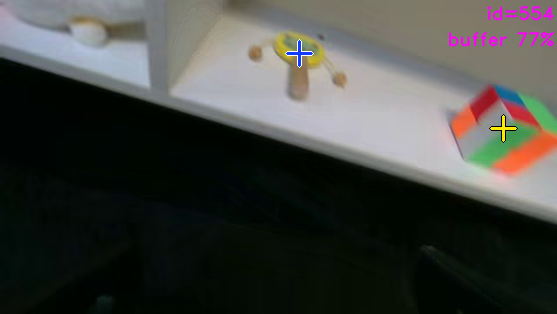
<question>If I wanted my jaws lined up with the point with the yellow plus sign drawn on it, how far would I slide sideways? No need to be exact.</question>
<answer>Estimate: 17 centimeters right.</answer>
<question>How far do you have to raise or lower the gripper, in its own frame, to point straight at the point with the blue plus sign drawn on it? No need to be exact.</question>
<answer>You need 3 centimeters up.</answer>
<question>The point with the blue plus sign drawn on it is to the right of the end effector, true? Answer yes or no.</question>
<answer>yes</answer>
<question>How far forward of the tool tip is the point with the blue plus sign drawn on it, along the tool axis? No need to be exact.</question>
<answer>That'd be 21 centimeters.</answer>
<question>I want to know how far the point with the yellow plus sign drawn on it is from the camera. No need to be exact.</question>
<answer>I'd estimate 22 centimeters.</answer>
